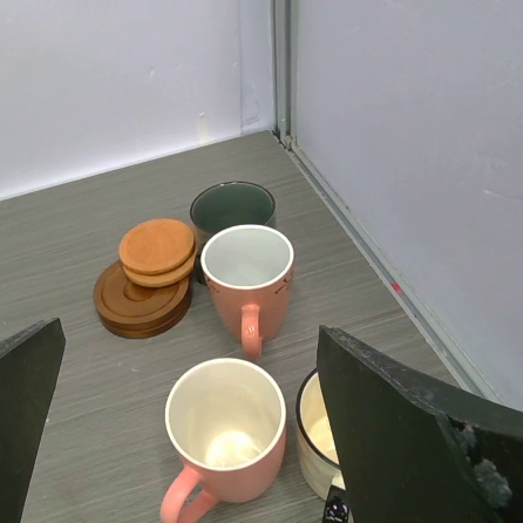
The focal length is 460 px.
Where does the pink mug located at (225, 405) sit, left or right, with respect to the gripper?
Hmm, right.
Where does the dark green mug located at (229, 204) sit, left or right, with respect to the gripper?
Hmm, right.
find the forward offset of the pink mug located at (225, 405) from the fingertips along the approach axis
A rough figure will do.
I'd say 7 cm.
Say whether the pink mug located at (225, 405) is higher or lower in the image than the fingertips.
The pink mug located at (225, 405) is lower in the image.
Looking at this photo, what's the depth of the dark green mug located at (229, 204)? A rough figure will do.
Roughly 51 cm from the viewpoint.
